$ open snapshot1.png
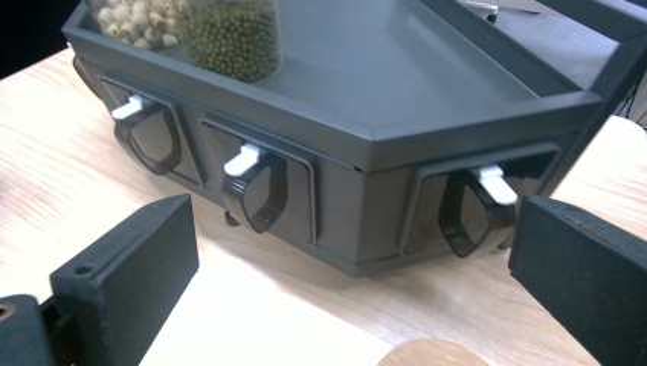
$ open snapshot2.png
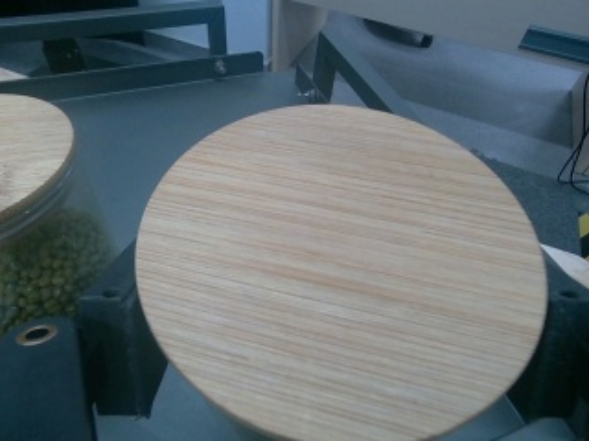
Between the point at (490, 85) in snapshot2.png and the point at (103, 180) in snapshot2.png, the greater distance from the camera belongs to the point at (490, 85) in snapshot2.png.
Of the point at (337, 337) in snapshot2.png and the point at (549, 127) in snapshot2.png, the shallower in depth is the point at (337, 337) in snapshot2.png.
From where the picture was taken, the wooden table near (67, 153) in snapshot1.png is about 36.2 centimeters away.
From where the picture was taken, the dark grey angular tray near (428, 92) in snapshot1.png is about 20.6 centimeters away.
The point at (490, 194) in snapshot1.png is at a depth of 16.6 centimeters.
